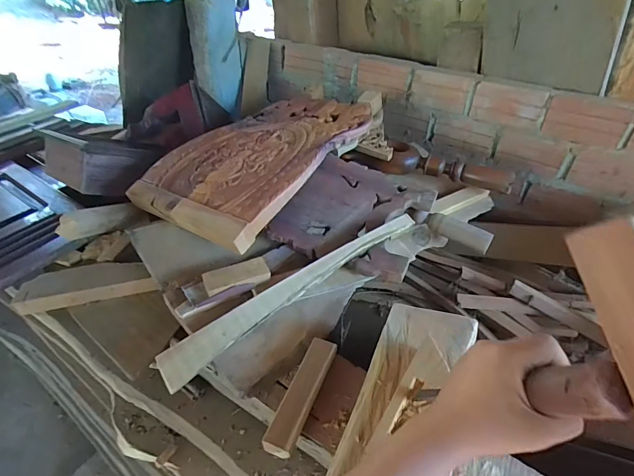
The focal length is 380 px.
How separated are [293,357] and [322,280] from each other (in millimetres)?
138

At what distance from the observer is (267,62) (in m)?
1.360

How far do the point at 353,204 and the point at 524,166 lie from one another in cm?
53.3

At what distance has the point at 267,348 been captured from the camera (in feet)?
1.990

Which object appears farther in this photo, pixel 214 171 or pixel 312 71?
pixel 312 71

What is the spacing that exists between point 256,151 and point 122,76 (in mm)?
675

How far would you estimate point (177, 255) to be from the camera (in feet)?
2.323

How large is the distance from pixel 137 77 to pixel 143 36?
5.35 inches

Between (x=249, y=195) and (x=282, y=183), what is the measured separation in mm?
68

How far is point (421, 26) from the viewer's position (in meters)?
1.128

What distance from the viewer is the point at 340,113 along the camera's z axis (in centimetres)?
101.1

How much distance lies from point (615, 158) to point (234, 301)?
93.0 cm

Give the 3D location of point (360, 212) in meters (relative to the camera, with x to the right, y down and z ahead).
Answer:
(0.090, -0.052, 0.800)

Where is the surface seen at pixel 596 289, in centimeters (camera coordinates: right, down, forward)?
(16.6, 3.1, 22.7)

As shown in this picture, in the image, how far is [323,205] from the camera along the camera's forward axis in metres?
0.808

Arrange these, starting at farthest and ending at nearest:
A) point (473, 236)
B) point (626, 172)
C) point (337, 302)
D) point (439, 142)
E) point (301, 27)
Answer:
point (301, 27), point (439, 142), point (626, 172), point (473, 236), point (337, 302)

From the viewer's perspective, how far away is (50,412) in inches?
54.93

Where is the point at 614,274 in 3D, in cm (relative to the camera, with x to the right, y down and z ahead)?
(17.0, 2.1, 21.9)

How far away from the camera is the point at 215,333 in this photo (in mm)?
608

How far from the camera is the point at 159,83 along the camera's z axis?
1.330 meters

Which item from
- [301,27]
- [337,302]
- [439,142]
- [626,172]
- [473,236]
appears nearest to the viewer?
[337,302]

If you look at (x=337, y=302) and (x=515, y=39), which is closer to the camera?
(x=337, y=302)

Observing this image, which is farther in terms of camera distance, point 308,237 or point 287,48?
point 287,48
